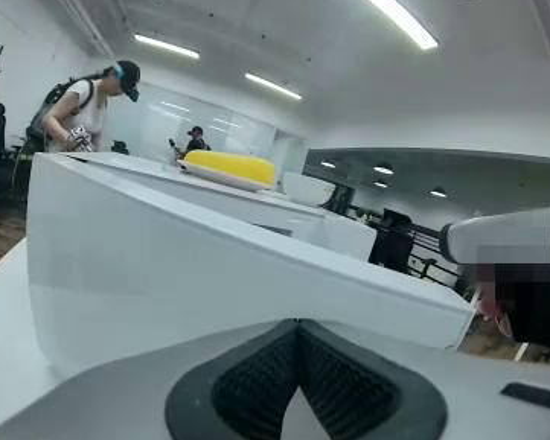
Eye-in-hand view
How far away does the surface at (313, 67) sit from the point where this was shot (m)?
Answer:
4.43 m
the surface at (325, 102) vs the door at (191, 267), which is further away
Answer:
the surface at (325, 102)
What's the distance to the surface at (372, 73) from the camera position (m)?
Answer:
3.88 m
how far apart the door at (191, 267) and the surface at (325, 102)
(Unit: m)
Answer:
6.28 m
